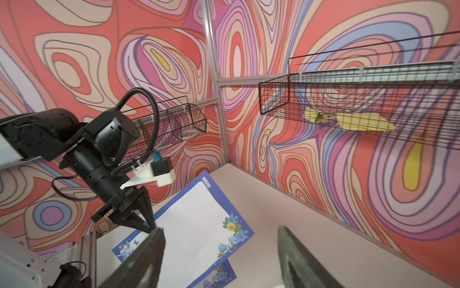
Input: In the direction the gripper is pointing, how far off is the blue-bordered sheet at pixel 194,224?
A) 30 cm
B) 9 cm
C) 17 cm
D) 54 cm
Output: C
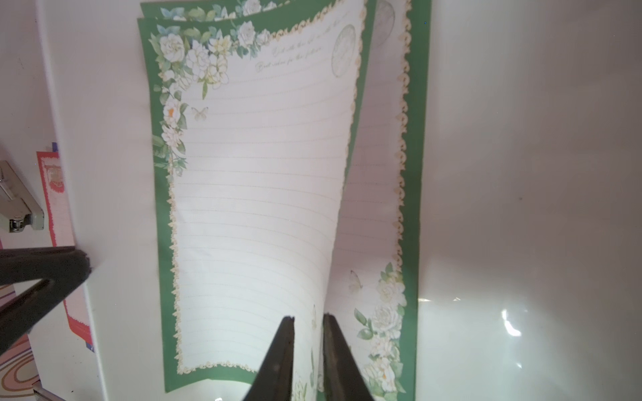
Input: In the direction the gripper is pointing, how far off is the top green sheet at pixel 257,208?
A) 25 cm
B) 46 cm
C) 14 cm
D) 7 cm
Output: D
